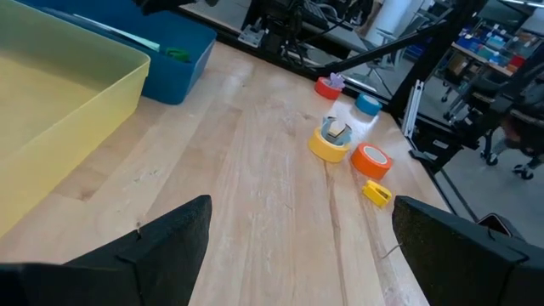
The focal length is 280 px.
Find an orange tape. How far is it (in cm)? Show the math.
Pixel: (371, 161)
Opposite edges: (355, 149), (386, 173)
Apparent size = √((386 - 355)² + (173 - 149)²) = 39 px
Physical size ≈ 6.0 cm
Depth = focal length × physical size / apparent size = 280 × 6.0 / 39 = 43.1 cm
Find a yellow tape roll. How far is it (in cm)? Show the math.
Pixel: (329, 152)
Opposite edges: (311, 138), (344, 156)
Apparent size = √((344 - 311)² + (156 - 138)²) = 38 px
Physical size ≈ 5.7 cm
Depth = focal length × physical size / apparent size = 280 × 5.7 / 38 = 42.0 cm
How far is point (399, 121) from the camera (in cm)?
70.8
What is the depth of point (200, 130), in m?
0.357
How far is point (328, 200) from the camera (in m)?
0.349
